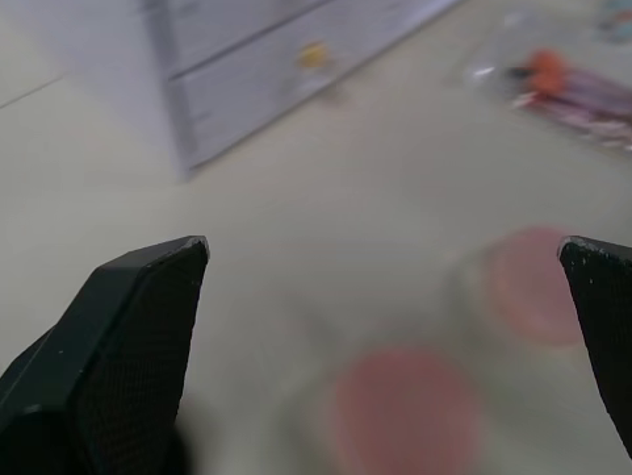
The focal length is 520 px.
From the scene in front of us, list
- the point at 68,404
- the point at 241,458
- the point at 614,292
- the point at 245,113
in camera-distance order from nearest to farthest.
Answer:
the point at 68,404 < the point at 614,292 < the point at 241,458 < the point at 245,113

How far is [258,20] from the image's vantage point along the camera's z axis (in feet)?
0.729

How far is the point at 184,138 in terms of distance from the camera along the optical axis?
0.807 feet

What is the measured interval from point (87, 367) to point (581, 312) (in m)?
0.082

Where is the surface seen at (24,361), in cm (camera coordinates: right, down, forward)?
(-3.4, 1.4, 6.2)

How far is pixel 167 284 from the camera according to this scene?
3.16 inches

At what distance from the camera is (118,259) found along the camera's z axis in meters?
0.080

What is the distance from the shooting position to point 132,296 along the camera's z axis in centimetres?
6.9

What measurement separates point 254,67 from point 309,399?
15.1 cm

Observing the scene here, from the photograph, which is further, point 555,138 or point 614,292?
point 555,138

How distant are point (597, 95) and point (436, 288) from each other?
19.4 cm

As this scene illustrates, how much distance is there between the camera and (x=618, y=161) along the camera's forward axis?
0.988 feet

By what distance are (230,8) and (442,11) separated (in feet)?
0.636

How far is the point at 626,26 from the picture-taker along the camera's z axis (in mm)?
340

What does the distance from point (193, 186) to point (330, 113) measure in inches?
3.73

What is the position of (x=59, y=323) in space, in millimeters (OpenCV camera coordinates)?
(-32, 11, 66)

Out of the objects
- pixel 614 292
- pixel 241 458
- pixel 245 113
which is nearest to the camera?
pixel 614 292

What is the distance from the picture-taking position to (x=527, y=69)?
342mm

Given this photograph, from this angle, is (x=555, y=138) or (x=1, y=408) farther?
(x=555, y=138)

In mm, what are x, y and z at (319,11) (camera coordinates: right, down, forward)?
(2, -112, 249)

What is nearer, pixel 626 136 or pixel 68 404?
pixel 68 404

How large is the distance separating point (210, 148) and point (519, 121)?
193mm

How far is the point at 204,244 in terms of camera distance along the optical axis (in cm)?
10.0
